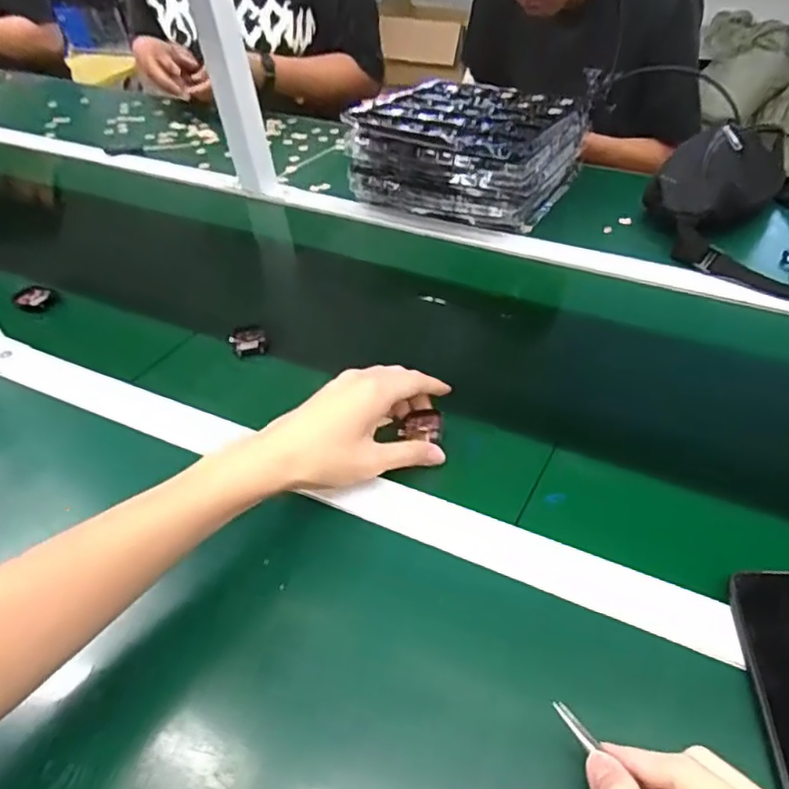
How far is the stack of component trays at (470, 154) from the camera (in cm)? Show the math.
Edges: (348, 160), (580, 154)
True span ≈ 34.0 cm
Span in the image = √((580 - 348)² + (160 - 154)²) = 232 px
Focal length ≈ 590 px
Depth = focal length · true span / span in the image = 590 · 34.0 / 232 = 86.5 cm
